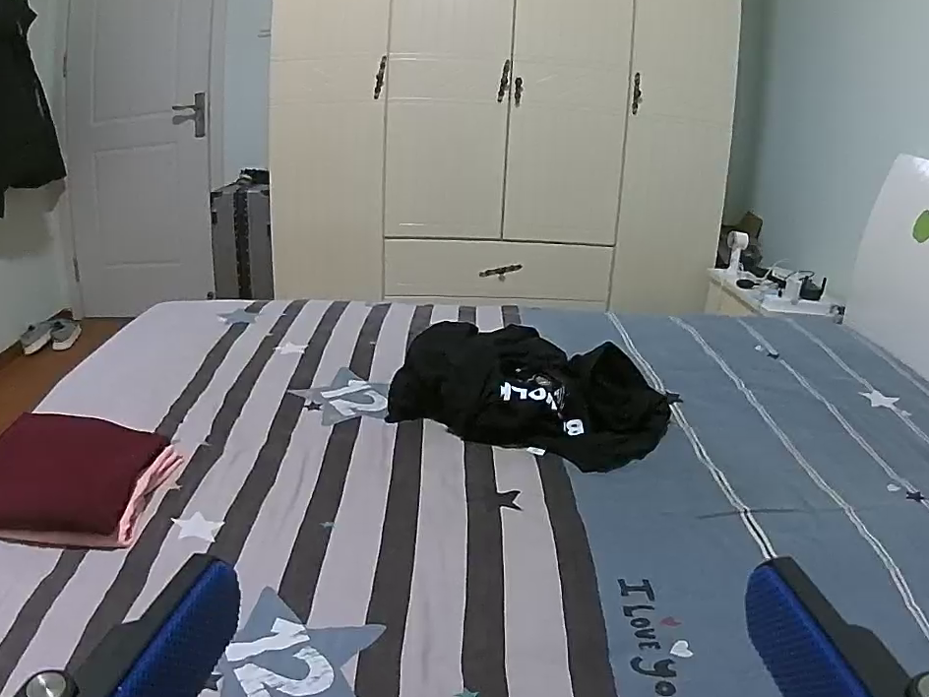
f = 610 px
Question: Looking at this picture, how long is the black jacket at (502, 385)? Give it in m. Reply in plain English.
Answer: 0.432 meters, roughly.

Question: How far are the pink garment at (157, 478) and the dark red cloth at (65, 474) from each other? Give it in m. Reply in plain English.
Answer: My estimate is 0.134 meters.

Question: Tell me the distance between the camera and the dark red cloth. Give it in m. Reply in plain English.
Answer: It's roughly 0.635 meters from the lens.

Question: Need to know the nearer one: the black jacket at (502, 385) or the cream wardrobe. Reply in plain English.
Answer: The black jacket is closer.

